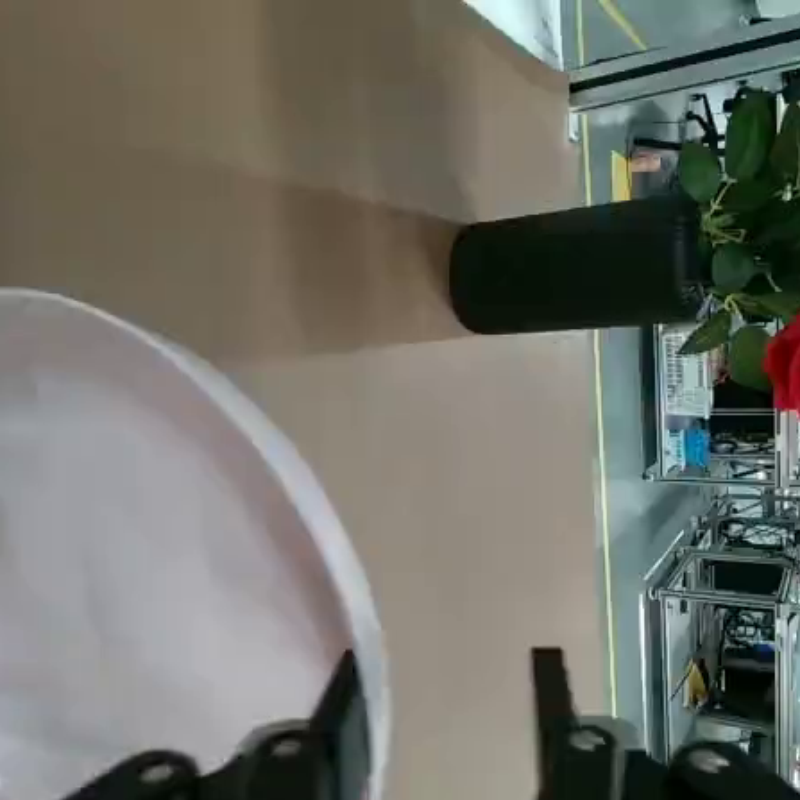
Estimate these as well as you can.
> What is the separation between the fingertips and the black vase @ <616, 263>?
The black vase @ <616, 263> is 39.7 cm away.
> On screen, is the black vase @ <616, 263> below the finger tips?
No.
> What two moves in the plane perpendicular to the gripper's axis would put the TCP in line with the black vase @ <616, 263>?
Move the gripper 9.3 cm right and 13.5 cm up.
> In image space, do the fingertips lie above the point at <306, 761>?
Yes.
